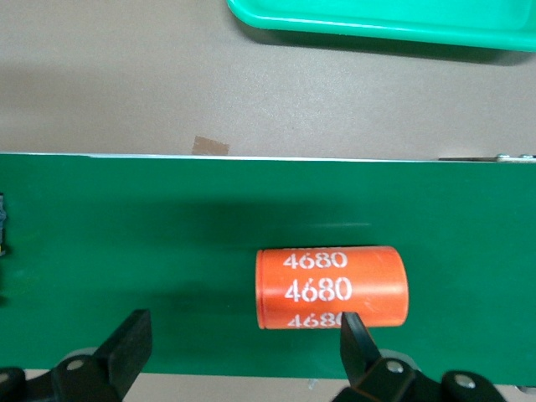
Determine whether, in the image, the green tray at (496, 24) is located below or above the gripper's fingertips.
Above

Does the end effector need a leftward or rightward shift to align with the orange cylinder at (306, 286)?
Right

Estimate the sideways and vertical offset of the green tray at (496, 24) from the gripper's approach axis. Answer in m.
Right: 0.19 m and up: 0.19 m

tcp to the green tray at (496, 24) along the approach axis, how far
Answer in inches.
About 4 in

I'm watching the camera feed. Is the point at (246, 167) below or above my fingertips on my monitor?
Above

